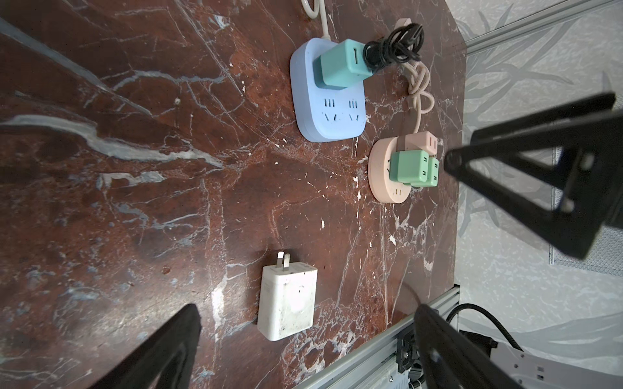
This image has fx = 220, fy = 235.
Seen from the camera, the white charger seen at (287, 300) lies at a depth of 20.7 cm.
For pixel (82, 96) versus pixel (454, 305), the deeper object is pixel (454, 305).
The nearer to the camera, of the teal plug seen at (340, 64) and pixel (523, 148), is pixel (523, 148).
By my estimate, the square blue power strip seen at (328, 111) is 23.8 cm from the camera.
Between pixel (284, 23) and pixel (373, 161), the more distant from the lens is pixel (373, 161).
Looking at pixel (84, 234) and pixel (343, 239), the one further back is pixel (343, 239).
In the real scene, pixel (454, 305) and the teal plug seen at (340, 64) are separated by 75.1 cm, point to point.
